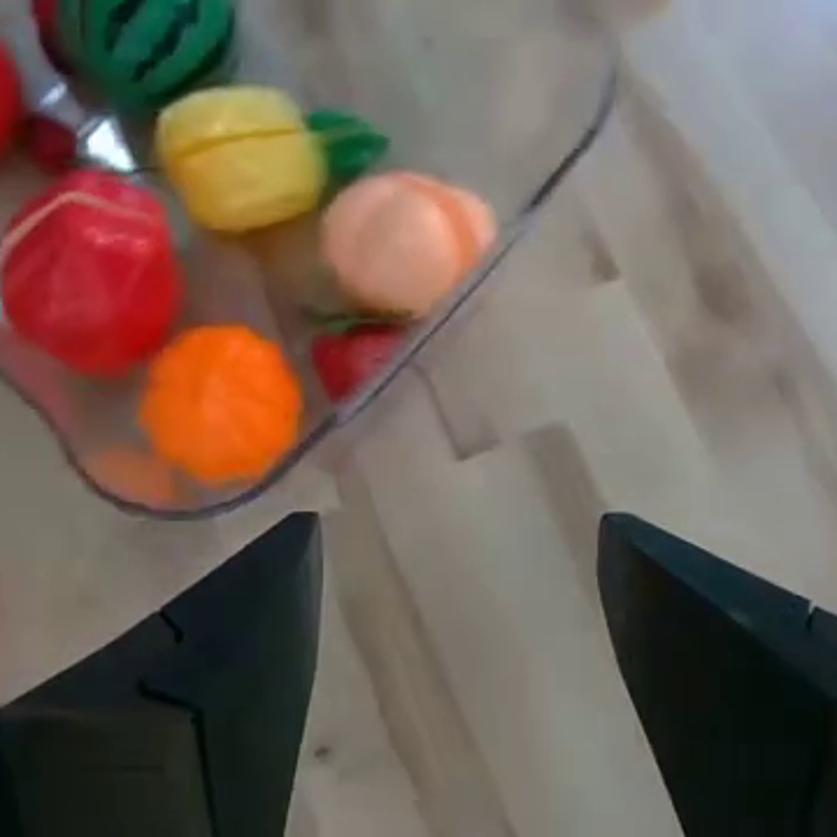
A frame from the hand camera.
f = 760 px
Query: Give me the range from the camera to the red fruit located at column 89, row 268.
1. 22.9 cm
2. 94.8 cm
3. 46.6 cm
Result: 1
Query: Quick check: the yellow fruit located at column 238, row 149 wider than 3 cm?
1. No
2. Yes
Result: 2
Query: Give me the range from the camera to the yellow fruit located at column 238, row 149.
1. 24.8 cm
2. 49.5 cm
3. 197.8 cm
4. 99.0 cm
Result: 1
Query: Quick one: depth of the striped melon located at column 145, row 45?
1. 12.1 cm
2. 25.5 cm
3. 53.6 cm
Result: 2
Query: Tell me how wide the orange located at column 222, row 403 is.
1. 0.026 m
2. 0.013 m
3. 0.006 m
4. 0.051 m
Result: 4
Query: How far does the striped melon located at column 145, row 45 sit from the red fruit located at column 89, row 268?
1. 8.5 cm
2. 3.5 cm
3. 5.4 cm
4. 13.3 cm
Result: 1
